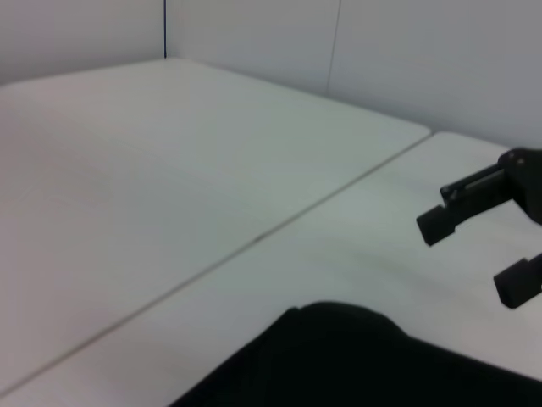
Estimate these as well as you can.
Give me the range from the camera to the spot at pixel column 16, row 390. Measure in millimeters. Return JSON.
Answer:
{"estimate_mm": 310}
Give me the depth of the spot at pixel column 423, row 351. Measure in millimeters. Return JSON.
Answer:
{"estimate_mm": 359}
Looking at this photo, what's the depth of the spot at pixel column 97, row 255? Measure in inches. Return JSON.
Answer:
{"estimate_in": 17.1}
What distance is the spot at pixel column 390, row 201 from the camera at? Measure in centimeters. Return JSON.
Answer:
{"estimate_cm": 58.6}
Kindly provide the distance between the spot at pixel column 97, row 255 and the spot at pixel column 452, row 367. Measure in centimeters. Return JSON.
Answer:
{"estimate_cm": 28.7}
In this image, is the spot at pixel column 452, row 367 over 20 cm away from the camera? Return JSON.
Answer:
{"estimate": true}
